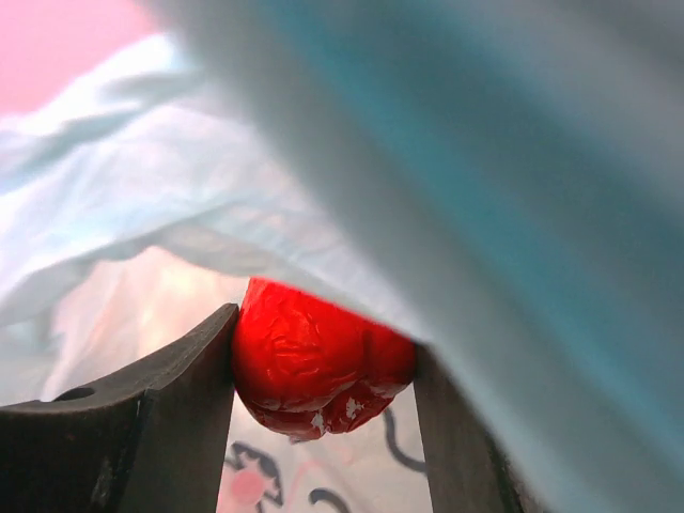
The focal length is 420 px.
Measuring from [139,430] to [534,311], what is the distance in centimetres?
12.5

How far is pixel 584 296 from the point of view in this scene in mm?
139

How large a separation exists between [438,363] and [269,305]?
57mm

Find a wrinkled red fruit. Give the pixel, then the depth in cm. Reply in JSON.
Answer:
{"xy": [310, 369], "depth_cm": 12.0}

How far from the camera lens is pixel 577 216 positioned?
0.142 meters

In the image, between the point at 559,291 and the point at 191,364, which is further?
the point at 559,291

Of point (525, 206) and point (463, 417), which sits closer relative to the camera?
point (463, 417)

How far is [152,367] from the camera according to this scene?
0.299ft

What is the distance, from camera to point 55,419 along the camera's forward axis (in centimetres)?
4.9

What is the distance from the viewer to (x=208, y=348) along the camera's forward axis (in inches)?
4.06

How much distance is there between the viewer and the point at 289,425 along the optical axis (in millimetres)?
128

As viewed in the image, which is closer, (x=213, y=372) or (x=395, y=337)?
(x=213, y=372)

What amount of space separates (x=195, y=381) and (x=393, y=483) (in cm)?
16.6

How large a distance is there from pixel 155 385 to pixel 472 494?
61 millimetres

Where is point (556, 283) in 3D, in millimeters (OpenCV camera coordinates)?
(72, 9, 142)

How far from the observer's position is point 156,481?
73mm

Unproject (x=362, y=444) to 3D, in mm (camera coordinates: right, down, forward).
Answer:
(10, 103, 232)

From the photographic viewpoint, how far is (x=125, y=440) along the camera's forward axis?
2.46 inches
